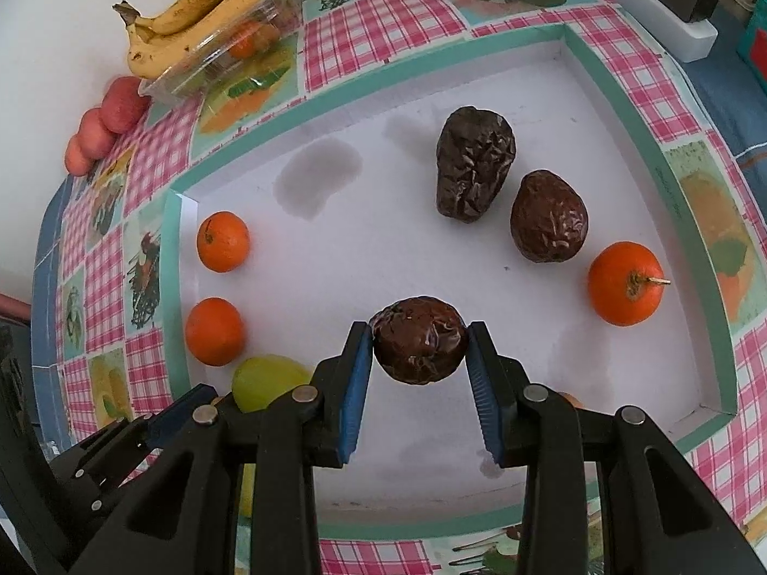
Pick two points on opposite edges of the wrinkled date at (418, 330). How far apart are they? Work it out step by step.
Physical size ~ 3.2 cm
Opposite edges: (412, 297), (428, 384)
Size in pixels = sqrt((428 - 412)**2 + (384 - 297)**2) = 88 px
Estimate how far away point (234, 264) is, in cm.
17.6
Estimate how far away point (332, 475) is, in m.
0.144
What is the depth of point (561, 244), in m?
0.124
